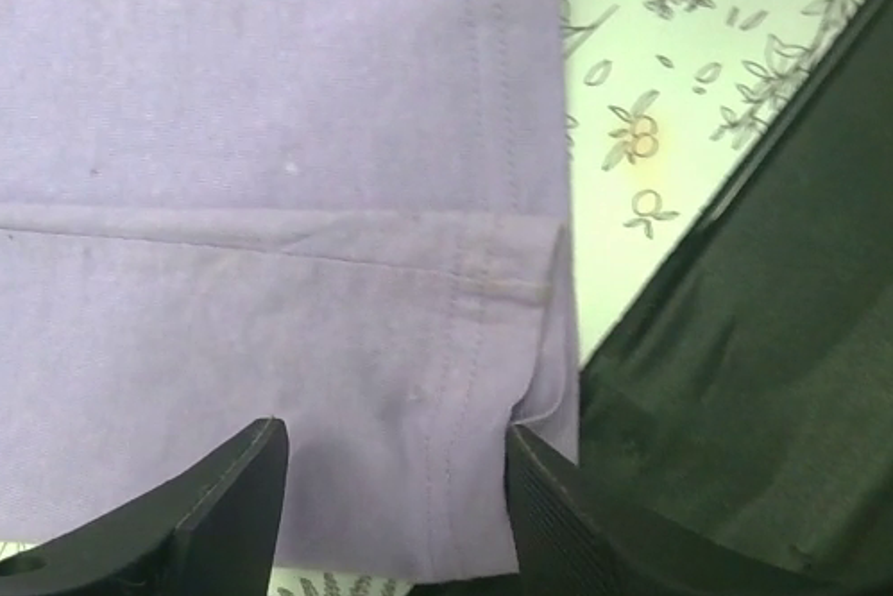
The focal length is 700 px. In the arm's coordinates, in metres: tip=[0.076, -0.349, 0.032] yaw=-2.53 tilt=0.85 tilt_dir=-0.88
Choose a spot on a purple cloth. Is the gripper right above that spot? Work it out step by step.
Purple cloth: pixel (185, 178)
Spot straight below the gripper: (396, 430)
Error right in the picture: about -0.051 m
Error up in the picture: about 0.060 m
Picture right, in the arm's axes = (cos(yaw), sin(yaw)) = (cos(-2.53), sin(-2.53)) = (-0.819, -0.574)
Picture up, in the arm's axes = (-sin(yaw), cos(yaw)) = (0.574, -0.819)
Move = error right * picture right + error up * picture up = -0.051 * (-0.819, -0.574) + 0.060 * (0.574, -0.819) = (0.076, -0.020) m
Target = tip + move = (0.076, -0.349) + (0.076, -0.020) = (0.152, -0.369) m
Length of the move = sqrt(0.076^2 + (-0.020)^2) = 0.079 m
Lined up (within 0.02 m)? 0.079 >= 0.02, so no
